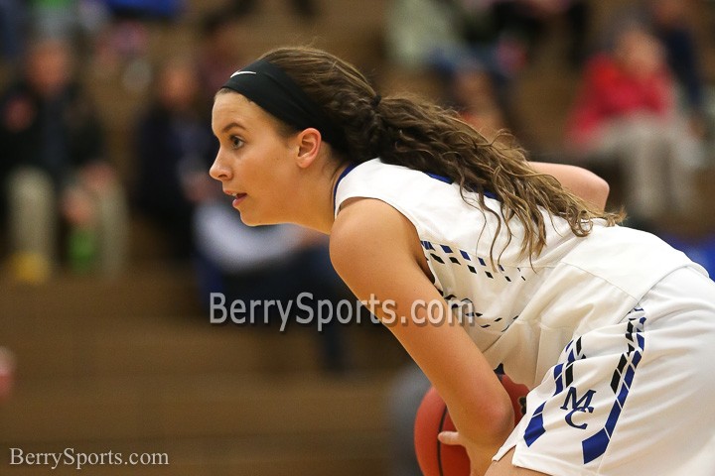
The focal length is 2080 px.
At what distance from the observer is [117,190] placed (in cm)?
1620

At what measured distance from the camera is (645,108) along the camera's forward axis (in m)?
18.8

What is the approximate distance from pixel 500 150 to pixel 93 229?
10112 millimetres

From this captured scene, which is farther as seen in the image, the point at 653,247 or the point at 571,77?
the point at 571,77

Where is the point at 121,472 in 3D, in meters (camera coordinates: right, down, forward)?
(-1.39, 1.38, 12.25)

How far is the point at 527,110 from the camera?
20609 millimetres

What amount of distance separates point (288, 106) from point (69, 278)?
9.65m

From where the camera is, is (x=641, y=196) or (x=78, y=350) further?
(x=641, y=196)

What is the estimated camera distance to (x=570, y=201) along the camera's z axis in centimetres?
560

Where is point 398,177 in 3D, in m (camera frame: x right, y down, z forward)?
(0.11, -0.16, 5.50)

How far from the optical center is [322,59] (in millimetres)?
5840

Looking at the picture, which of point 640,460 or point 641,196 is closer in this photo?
point 640,460

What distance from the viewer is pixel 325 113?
5754 mm

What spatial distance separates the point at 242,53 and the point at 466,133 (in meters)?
14.2

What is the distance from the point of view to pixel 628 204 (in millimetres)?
17250

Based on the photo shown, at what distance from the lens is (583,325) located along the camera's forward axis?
5215 mm

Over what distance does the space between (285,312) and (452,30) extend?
765 cm

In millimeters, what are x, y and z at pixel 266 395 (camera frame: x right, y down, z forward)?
(-605, 1048, 13867)

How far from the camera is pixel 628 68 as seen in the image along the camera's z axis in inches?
744

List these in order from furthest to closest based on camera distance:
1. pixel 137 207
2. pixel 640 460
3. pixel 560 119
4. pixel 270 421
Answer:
pixel 560 119 → pixel 137 207 → pixel 270 421 → pixel 640 460

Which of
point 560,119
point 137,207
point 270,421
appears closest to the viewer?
point 270,421

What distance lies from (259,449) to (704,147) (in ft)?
26.5

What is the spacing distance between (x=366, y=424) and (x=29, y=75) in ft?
13.8
